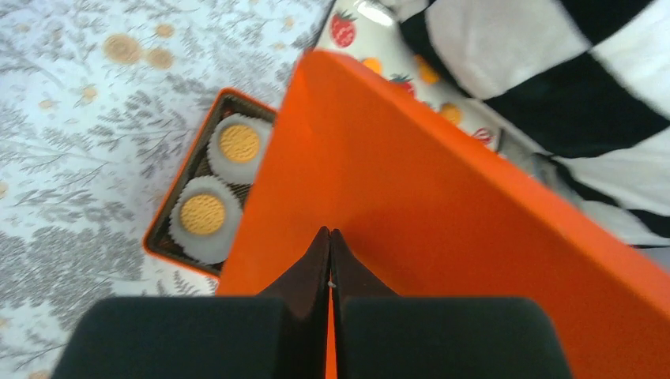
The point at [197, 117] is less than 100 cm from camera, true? yes
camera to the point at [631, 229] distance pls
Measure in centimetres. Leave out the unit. 58.9
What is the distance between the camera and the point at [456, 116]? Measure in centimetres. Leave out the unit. 57.3
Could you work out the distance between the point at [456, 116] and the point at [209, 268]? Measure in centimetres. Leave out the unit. 45.0
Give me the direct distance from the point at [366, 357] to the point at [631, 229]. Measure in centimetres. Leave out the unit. 76.1
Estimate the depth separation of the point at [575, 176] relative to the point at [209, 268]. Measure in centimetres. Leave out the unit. 15.8
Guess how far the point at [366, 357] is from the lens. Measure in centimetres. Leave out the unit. 3.1
